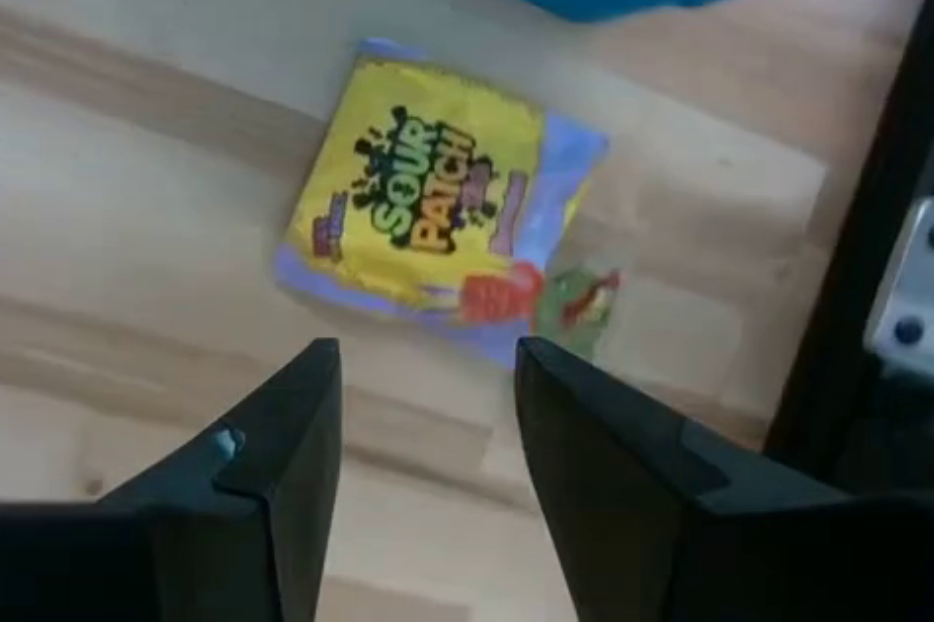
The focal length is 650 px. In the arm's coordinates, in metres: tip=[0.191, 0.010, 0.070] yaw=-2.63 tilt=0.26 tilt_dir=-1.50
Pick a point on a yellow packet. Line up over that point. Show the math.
Yellow packet: pixel (427, 208)
Spot straight below the gripper: (394, 295)
Gap right in the picture ≈ 0.009 m
Gap up in the picture ≈ 0.025 m
Picture right, in the arm's axes = (cos(yaw), sin(yaw)) = (cos(-2.63), sin(-2.63)) = (-0.872, -0.490)
Picture up, in the arm's axes = (-sin(yaw), cos(yaw)) = (0.490, -0.872)
Move = gap right * picture right + gap up * picture up = 0.009 * (-0.872, -0.490) + 0.025 * (0.490, -0.872) = (0.004, -0.026) m
Goal = tip + move = (0.191, 0.010) + (0.004, -0.026) = (0.195, -0.016) m
Distance to move = sqrt(0.004^2 + (-0.026)^2) = 0.026 m
Already lined up (within 0.02 m)? 0.026 >= 0.02, so no
